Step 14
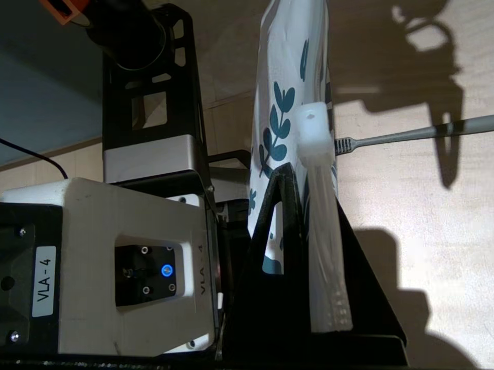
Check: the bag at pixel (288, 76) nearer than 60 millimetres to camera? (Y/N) N.
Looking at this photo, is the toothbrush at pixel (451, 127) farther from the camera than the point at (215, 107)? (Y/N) N.
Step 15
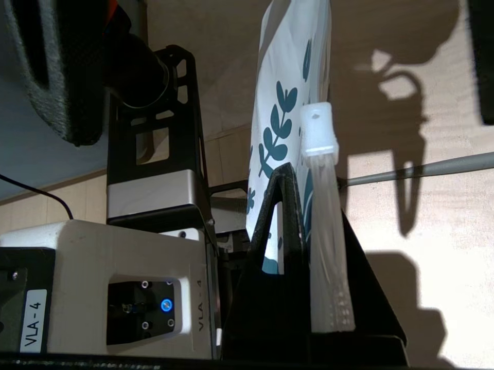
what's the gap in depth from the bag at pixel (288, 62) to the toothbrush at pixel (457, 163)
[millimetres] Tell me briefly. Estimated 105 millimetres.
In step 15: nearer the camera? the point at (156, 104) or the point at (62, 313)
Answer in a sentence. That would be the point at (62, 313).
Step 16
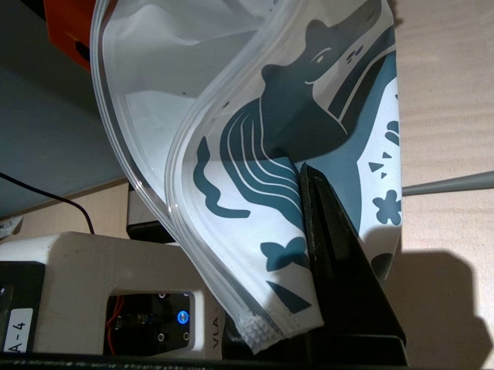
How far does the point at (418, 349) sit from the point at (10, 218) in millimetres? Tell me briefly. roughly 1997 millimetres
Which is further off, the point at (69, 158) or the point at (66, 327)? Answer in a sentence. The point at (69, 158) is the farther one.
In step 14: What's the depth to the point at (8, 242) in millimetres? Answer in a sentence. That's 207 millimetres.
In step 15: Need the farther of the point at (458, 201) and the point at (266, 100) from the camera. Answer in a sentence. The point at (458, 201) sits farther back.
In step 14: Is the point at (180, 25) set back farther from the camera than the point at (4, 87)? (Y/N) N.
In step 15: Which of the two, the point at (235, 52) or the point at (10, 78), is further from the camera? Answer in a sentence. It's the point at (235, 52).
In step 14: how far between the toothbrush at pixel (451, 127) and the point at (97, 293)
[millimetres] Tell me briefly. Best guess: 278 millimetres.
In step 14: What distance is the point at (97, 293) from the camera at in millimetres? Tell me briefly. About 237 millimetres.
